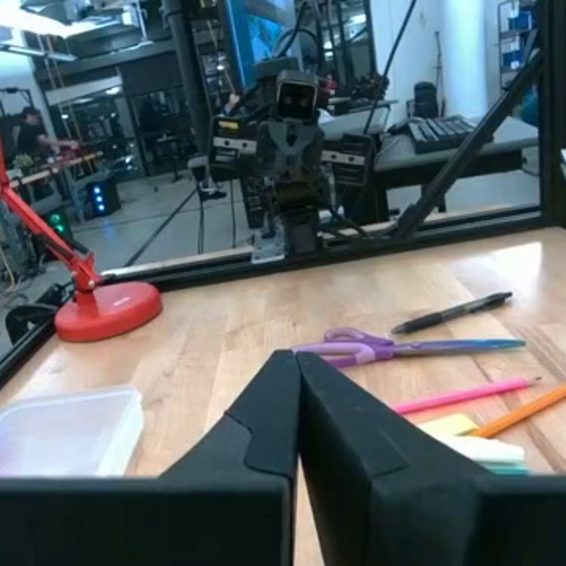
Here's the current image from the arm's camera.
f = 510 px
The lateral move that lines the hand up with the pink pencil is 178mm right.
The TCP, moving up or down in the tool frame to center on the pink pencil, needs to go 151mm down.
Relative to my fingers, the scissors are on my right.
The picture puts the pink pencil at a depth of 391mm.
